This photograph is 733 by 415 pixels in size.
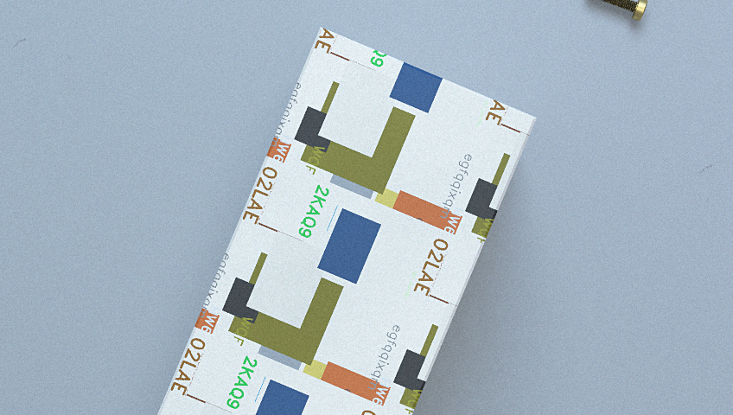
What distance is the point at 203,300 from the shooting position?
653mm

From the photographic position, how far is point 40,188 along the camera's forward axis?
2.143 feet

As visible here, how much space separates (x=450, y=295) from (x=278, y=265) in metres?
0.050

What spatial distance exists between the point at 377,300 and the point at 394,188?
3.2 cm

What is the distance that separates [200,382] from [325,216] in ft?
0.194

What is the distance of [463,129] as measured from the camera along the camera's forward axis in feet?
1.888

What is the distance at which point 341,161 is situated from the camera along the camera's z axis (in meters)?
0.575

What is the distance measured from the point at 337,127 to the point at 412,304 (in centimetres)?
5.5

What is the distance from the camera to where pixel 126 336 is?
0.653 meters

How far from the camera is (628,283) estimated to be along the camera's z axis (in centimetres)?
65.3

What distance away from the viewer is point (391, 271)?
57.5 cm

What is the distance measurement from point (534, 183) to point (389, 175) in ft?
0.300

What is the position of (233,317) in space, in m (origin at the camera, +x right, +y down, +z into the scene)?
(-0.038, 0.031, 0.575)

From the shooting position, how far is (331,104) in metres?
0.575

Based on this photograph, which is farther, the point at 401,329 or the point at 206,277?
the point at 206,277

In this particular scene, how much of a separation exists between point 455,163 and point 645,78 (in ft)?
0.347

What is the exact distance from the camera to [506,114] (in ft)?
1.888

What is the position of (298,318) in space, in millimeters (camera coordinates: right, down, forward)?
(-19, 32, 575)

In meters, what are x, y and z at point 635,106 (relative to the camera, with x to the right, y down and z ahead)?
(0.087, -0.033, 0.653)

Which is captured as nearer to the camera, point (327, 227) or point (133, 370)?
point (327, 227)
